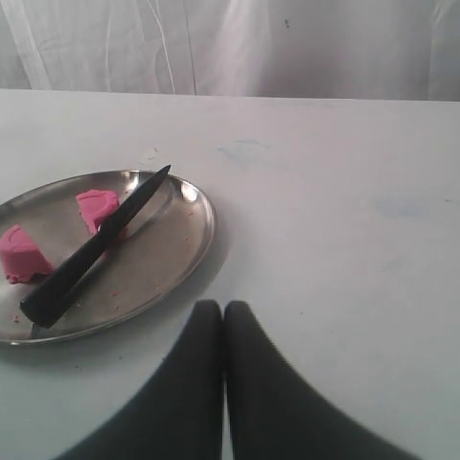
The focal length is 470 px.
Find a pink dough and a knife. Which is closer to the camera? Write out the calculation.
Pink dough: at (21, 258), depth: about 40.9 cm
Knife: at (43, 306), depth: about 35.0 cm
Comparison: 35.0 < 40.9
Answer: knife
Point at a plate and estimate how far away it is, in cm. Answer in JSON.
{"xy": [169, 237], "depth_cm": 43.9}
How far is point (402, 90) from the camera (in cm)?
69.6
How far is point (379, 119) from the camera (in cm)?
63.6
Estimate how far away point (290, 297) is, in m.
0.363
